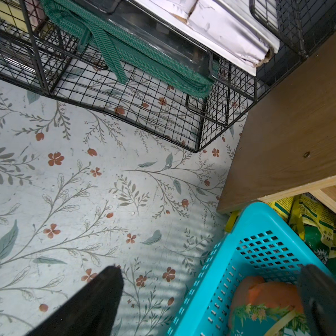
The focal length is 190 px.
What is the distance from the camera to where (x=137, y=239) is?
0.858 feet

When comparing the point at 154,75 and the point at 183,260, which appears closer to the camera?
the point at 154,75

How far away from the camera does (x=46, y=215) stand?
246 millimetres

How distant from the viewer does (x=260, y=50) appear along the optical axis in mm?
183

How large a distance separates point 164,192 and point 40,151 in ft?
0.517

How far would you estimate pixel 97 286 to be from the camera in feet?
0.279

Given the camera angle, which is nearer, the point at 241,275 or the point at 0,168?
the point at 0,168

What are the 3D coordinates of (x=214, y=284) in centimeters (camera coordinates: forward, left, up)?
(15.9, -4.1, -9.6)

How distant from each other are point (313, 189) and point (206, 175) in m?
0.183

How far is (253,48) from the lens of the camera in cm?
18.4

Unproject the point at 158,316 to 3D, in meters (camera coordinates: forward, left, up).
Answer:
(0.240, 0.009, -0.172)

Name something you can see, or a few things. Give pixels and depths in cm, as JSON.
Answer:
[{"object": "flowered worktop", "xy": [56, 189], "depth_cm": 25.6}]

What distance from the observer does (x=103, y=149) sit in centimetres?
28.6

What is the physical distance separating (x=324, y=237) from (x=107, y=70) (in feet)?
1.445

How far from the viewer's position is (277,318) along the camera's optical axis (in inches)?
7.34

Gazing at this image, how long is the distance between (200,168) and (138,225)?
5.15 inches

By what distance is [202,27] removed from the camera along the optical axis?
0.182 metres

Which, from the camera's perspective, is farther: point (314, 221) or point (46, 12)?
point (314, 221)
